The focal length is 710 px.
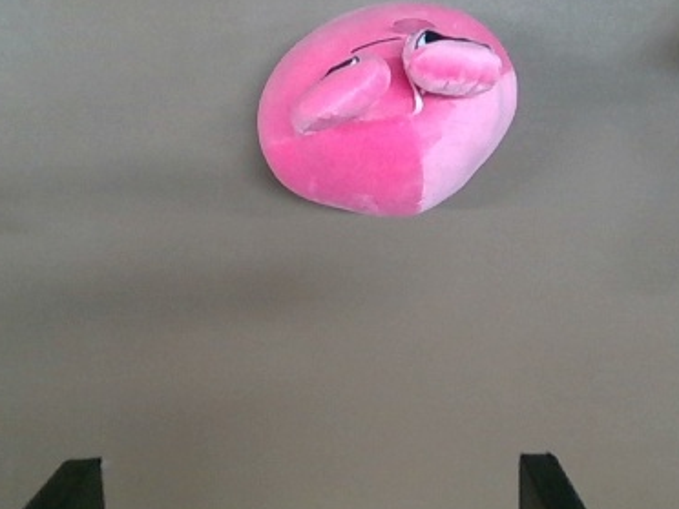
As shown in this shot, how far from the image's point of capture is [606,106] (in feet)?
1.863

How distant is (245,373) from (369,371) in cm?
11.2

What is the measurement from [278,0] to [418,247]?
0.236 m

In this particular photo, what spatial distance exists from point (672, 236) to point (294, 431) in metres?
0.377

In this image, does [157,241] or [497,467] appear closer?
[157,241]

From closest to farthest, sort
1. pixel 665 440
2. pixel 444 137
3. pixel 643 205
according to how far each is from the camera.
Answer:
pixel 444 137
pixel 643 205
pixel 665 440

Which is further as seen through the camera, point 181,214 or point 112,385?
point 112,385

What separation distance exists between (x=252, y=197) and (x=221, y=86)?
0.317ft

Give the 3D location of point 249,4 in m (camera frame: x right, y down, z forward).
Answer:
(-0.073, -0.203, 0.563)

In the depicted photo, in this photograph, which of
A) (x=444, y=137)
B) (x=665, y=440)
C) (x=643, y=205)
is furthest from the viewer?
(x=665, y=440)

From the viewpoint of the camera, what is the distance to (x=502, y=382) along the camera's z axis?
638 millimetres

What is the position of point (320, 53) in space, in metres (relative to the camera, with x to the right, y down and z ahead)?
(-0.013, -0.135, 0.468)

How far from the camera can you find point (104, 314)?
2.104 feet

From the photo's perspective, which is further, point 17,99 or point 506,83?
point 17,99

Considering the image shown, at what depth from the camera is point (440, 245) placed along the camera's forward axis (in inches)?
23.92

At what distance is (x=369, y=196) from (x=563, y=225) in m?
0.202

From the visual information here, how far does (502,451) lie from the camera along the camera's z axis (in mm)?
656

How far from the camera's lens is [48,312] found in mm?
644

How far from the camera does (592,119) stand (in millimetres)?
571

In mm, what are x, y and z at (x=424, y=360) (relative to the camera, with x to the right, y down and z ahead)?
(76, 94, 636)

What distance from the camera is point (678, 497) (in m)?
0.659

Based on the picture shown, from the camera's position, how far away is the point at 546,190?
1.934 feet

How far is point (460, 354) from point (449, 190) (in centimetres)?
19.3
